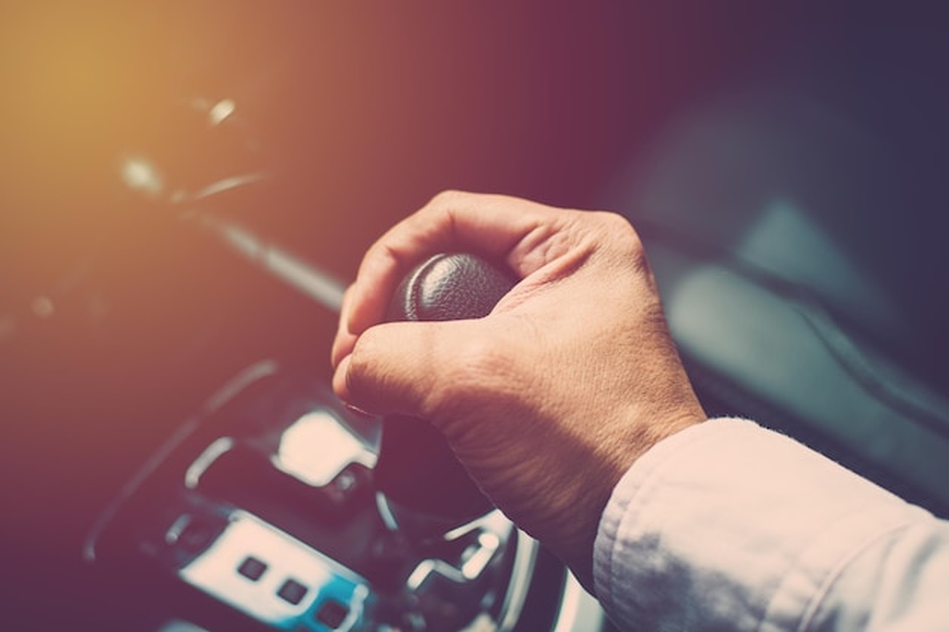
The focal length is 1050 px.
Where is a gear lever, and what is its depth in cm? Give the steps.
Pixel: (414, 440)
Opposite edges: (420, 531), (454, 255)
Size in pixels = √((454 − 420)² + (531 − 255)²) = 278 px
True size ≈ 9.5 cm
Depth = focal length × true size ÷ size in pixels = 1050 × 9.5 ÷ 278 = 35.9 cm
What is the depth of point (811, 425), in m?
0.461
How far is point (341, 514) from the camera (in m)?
0.399
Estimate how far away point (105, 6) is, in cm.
47.2
